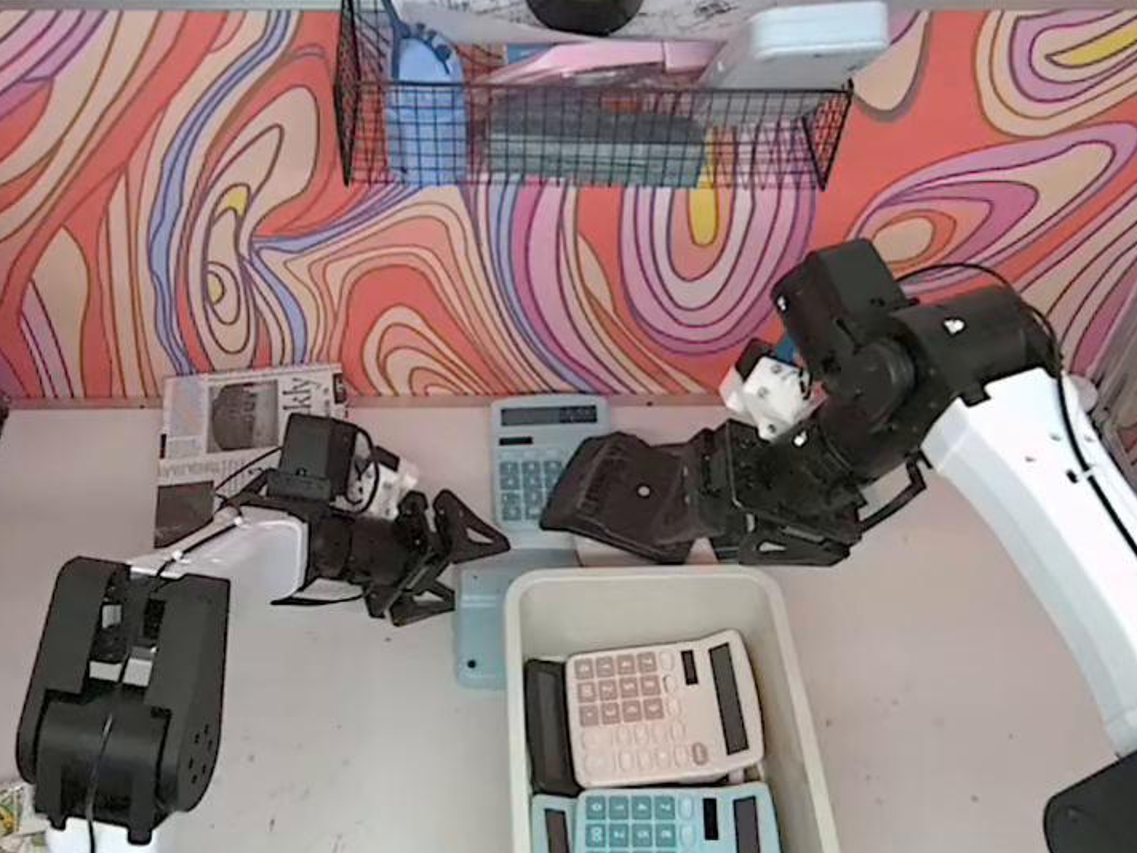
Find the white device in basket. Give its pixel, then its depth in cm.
(798, 42), 71.1 cm
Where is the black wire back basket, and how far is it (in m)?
(411, 114), 0.809 m
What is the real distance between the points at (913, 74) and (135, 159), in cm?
68.4
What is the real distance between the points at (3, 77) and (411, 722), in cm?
64.2
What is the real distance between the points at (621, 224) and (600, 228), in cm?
2.1
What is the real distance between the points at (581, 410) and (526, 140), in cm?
38.7
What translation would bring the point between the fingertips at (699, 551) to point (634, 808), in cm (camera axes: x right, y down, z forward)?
-3.8, 19.4, 5.9
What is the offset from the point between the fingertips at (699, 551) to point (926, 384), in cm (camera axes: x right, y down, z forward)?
7.0, -9.0, -23.6
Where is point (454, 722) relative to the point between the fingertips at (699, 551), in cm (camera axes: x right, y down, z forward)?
-17.6, 15.1, 18.3
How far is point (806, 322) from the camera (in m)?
0.680
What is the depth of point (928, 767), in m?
0.966
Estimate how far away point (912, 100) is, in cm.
101.4
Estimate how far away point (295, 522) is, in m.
0.807
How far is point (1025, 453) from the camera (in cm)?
55.3
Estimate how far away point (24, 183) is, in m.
1.062
